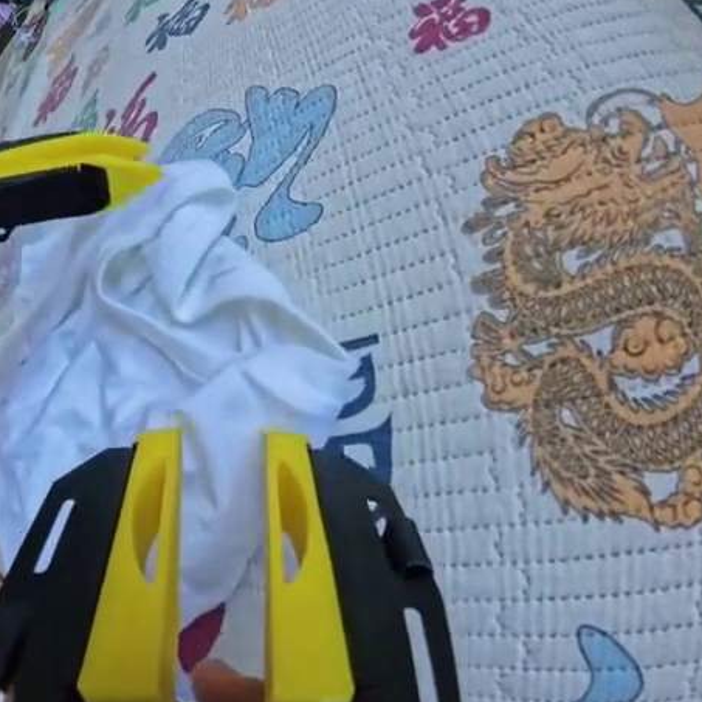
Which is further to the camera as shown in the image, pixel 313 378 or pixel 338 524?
pixel 313 378

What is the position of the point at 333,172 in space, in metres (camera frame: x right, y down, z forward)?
(-0.005, -0.088, 0.212)

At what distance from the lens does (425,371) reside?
170 millimetres

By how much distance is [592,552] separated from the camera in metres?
0.127

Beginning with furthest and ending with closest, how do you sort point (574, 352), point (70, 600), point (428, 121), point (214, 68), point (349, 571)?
point (214, 68)
point (428, 121)
point (574, 352)
point (349, 571)
point (70, 600)

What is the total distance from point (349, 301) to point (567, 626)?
0.151 metres

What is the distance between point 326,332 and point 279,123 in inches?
5.27

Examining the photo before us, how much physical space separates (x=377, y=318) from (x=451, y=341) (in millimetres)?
33

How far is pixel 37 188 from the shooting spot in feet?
0.541

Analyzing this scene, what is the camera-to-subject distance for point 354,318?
19.0 cm

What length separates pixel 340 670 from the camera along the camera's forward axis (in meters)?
0.056

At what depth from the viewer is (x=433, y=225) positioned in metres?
0.182

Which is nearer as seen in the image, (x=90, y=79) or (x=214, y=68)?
(x=214, y=68)

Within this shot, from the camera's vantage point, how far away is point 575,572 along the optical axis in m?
0.127

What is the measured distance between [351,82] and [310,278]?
0.376ft

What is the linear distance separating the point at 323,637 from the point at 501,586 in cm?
10.1

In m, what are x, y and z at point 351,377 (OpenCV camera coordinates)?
(0.000, 0.011, 0.184)

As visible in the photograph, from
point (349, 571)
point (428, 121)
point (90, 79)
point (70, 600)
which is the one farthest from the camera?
point (90, 79)

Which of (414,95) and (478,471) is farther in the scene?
(414,95)

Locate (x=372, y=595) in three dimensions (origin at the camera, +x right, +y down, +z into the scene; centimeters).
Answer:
(0.6, 4.3, 7.0)

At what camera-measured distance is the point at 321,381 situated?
17.8 centimetres

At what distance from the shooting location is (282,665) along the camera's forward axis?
0.054 metres
